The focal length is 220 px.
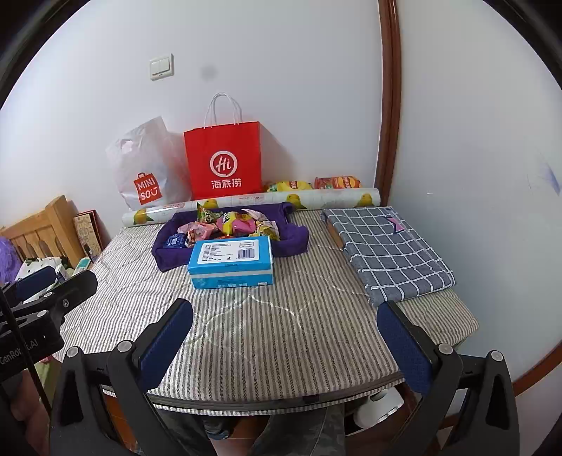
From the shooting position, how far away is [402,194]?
2.339 feet

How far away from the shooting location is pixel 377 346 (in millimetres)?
284

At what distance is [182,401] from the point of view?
0.709 feet

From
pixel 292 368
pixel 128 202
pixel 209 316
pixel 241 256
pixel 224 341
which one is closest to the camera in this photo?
pixel 292 368

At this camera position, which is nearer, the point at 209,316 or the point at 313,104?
the point at 209,316

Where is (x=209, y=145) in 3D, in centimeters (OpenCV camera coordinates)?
(-22.5, -27.6, 57.0)

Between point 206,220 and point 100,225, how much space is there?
27.33 inches

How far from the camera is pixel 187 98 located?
1.810ft

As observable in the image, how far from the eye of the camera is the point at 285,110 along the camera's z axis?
0.64m

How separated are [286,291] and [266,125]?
555 mm

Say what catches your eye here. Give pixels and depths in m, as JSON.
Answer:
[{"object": "white Miniso bag", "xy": [144, 168], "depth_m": 0.535}, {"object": "purple fabric tray", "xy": [295, 239], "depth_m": 0.469}, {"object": "blue tissue box", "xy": [232, 261], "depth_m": 0.374}, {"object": "red paper bag", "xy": [223, 160], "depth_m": 0.600}, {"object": "printed paper roll", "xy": [269, 199], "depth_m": 0.634}, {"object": "folded checked cloth", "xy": [386, 249], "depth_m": 0.458}]

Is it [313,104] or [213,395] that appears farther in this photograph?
[313,104]

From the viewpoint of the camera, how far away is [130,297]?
35.4cm

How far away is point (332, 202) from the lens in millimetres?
663

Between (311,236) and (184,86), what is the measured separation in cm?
63.8

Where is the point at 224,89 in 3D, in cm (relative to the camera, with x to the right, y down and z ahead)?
(-19.8, -48.6, 56.1)

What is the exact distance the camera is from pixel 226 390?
229mm

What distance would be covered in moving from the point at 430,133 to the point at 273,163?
21.49 inches
